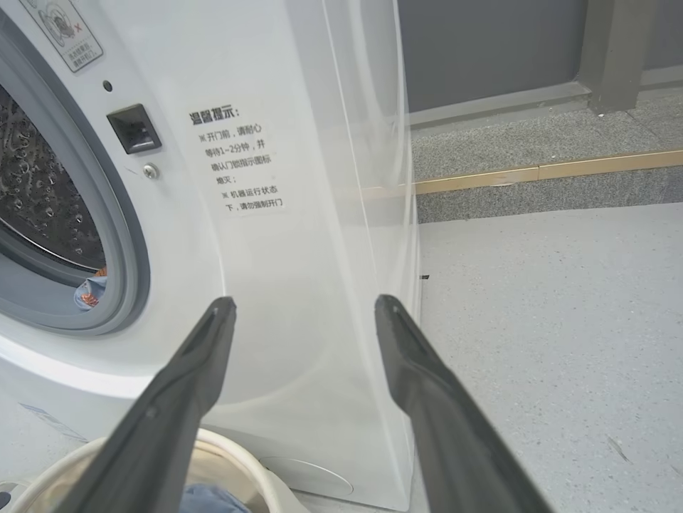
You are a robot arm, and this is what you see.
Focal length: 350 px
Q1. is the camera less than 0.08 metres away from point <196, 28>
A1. no

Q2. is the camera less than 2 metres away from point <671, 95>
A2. yes

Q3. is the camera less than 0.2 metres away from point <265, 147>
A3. yes

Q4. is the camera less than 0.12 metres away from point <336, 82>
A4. no

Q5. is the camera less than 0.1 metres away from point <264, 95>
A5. no

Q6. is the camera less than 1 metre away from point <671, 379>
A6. yes

